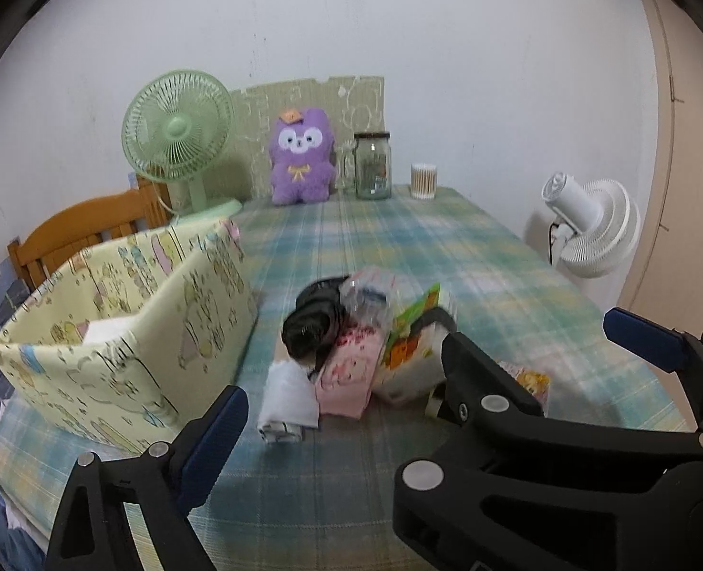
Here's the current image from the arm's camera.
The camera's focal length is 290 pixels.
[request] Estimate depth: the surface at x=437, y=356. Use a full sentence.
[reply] Seen from the camera, the surface at x=437, y=356 lies at a depth of 0.142 metres.
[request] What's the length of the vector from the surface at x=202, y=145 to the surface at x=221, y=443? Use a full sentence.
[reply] As the crow flies, the surface at x=202, y=145 to the surface at x=221, y=443 is 0.522 metres.
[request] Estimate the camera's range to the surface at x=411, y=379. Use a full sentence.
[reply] From the viewpoint of this photo, the surface at x=411, y=379 is 0.154 metres away.
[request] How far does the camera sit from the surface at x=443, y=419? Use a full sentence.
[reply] The range from the camera to the surface at x=443, y=419 is 0.161 metres.
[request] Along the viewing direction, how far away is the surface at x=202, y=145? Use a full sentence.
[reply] The surface at x=202, y=145 is at a depth of 0.438 metres.
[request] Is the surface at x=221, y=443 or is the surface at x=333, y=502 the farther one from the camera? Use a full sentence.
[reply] From the camera's viewpoint, the farther of the surface at x=221, y=443 and the surface at x=333, y=502 is the surface at x=333, y=502.
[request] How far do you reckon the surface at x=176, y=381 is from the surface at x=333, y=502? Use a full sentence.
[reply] Measured in 3D, the distance from the surface at x=176, y=381 to the surface at x=333, y=502 is 0.100 metres.
